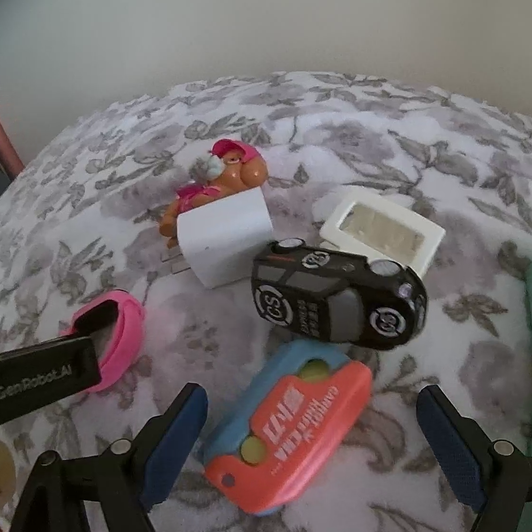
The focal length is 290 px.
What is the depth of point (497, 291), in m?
0.14
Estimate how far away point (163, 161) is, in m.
0.23
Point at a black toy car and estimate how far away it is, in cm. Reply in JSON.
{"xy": [323, 294], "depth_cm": 9.8}
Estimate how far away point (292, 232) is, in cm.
16.3
